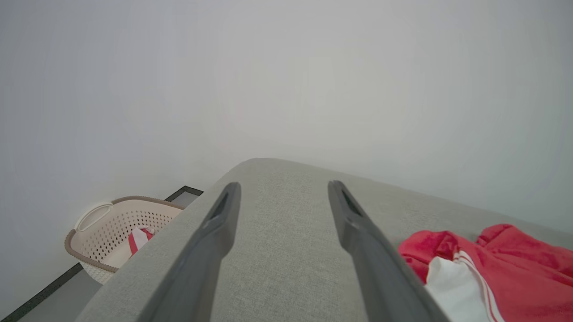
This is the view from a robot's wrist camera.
Question: How far into the scene is the basket, counting from the camera? No need to be exact. Answer in a sentence.
Answer: The basket has a depth from the camera of 654 mm.

Question: What distance separates pixel x=523, y=124 from the camera? No need to be exact. Answer in a sentence.
Answer: The distance from the camera to pixel x=523, y=124 is 523 mm.

